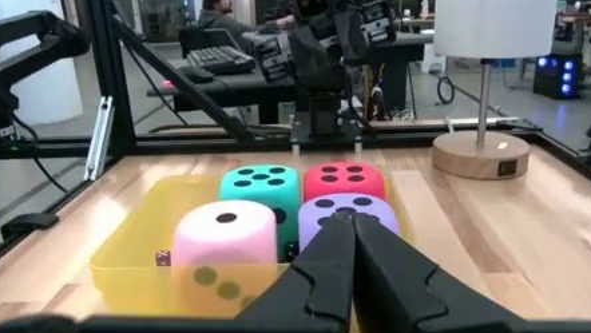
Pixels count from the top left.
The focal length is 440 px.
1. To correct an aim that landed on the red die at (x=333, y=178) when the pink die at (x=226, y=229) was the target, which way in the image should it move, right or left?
left
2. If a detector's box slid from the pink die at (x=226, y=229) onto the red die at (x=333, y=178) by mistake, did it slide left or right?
right
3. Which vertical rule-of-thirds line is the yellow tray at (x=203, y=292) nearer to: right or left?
left
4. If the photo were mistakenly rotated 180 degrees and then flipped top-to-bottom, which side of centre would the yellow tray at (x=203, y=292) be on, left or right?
right
